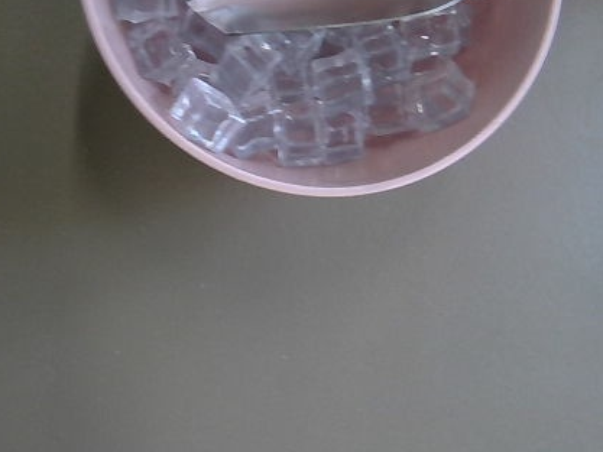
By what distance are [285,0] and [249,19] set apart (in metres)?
0.018

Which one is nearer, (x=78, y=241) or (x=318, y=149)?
(x=318, y=149)

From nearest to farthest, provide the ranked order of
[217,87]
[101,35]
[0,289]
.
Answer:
[101,35]
[217,87]
[0,289]

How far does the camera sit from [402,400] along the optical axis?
14.51 inches

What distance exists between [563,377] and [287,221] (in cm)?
17.9

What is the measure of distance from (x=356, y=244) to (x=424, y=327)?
59 millimetres

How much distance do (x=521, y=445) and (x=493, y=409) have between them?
1.02 inches

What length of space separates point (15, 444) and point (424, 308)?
0.725ft

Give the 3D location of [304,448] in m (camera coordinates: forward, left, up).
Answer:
(0.358, -0.001, -0.116)

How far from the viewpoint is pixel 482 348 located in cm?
37.7

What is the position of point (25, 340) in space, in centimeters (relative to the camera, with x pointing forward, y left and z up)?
(32.9, 13.7, -5.7)

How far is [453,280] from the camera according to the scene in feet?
1.224

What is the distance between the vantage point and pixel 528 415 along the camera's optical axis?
15.09 inches

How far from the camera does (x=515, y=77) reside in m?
0.288

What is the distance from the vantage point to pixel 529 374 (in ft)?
1.256

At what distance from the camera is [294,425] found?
35.7 cm

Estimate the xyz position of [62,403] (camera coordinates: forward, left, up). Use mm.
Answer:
(334, 119, -89)

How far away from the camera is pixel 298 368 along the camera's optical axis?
0.357m

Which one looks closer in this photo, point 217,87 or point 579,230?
point 217,87

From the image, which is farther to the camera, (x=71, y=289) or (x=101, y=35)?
(x=71, y=289)

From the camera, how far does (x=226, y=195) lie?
0.347 metres

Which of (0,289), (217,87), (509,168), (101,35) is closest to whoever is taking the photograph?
(101,35)

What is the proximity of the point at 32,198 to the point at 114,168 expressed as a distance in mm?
43
